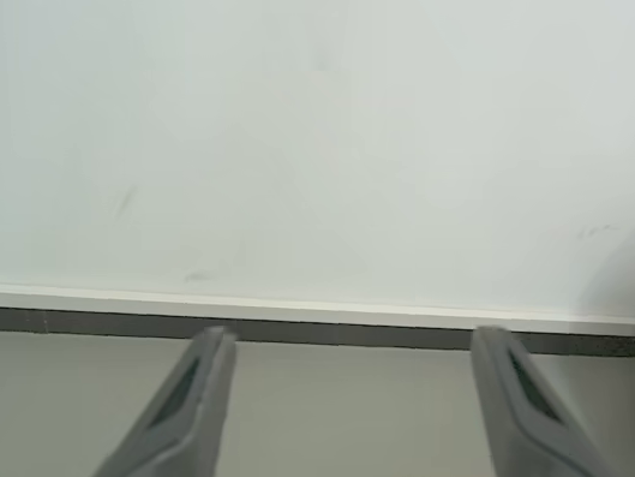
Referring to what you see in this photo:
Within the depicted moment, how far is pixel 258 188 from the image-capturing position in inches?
26.58

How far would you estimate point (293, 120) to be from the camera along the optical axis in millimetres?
635

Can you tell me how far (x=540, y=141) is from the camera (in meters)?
0.665

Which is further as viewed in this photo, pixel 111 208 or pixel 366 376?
pixel 366 376

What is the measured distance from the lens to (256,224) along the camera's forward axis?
27.54 inches

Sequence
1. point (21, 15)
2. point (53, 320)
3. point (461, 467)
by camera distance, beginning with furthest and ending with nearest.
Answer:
point (53, 320), point (461, 467), point (21, 15)

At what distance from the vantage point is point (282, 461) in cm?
63.8

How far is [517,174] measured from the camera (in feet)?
2.255

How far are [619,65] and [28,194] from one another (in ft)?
2.143

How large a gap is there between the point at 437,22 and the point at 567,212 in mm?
292

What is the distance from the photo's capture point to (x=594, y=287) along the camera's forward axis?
790 mm

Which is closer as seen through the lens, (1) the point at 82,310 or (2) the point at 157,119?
(2) the point at 157,119

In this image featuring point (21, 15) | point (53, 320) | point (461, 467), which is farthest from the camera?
point (53, 320)

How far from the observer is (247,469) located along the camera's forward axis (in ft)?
2.050

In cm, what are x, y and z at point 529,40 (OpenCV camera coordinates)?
(21.5, -20.0, 60.5)

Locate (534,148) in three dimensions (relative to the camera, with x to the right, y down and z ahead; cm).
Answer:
(24.8, -10.2, 67.0)

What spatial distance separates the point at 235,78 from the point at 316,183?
14.3cm

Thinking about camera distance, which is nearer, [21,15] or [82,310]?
[21,15]

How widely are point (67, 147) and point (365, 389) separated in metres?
0.450

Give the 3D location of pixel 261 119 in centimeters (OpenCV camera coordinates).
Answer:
(-5.8, -12.3, 63.2)

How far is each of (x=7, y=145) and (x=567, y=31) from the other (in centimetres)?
58.6

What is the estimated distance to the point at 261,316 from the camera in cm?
76.4

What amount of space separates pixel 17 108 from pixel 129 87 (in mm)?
116
